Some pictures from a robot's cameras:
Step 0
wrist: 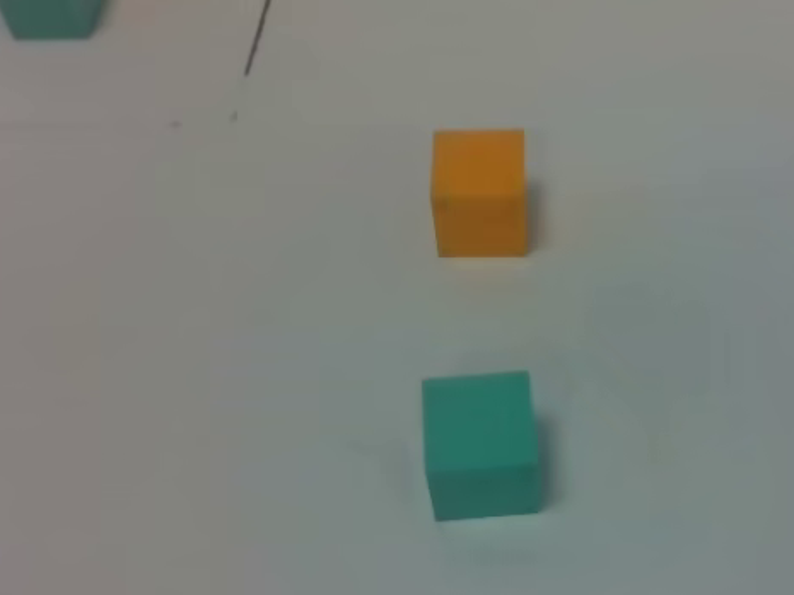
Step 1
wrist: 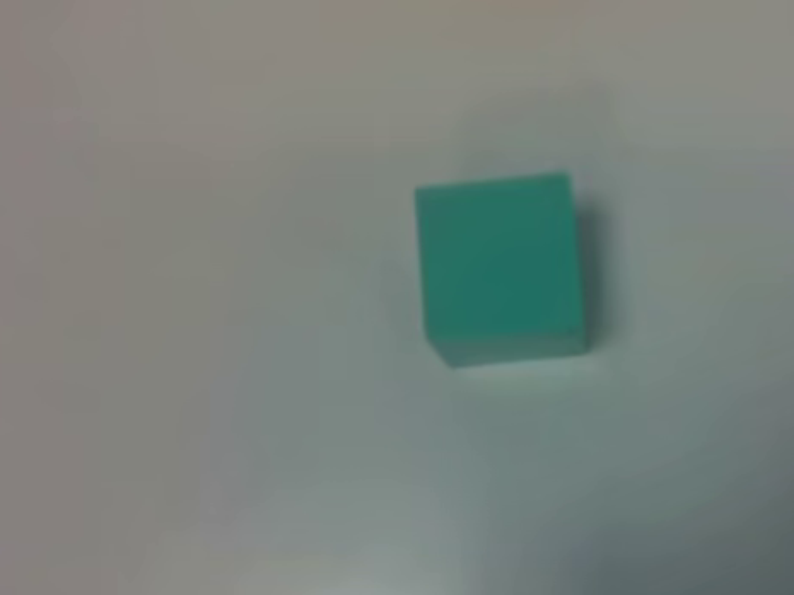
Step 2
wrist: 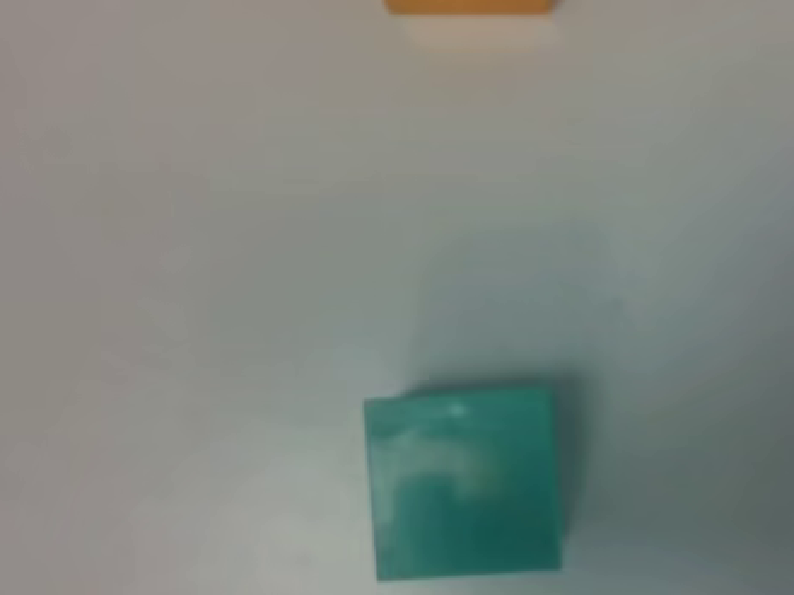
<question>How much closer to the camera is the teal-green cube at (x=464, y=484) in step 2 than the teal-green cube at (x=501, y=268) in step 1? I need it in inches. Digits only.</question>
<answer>1.5</answer>
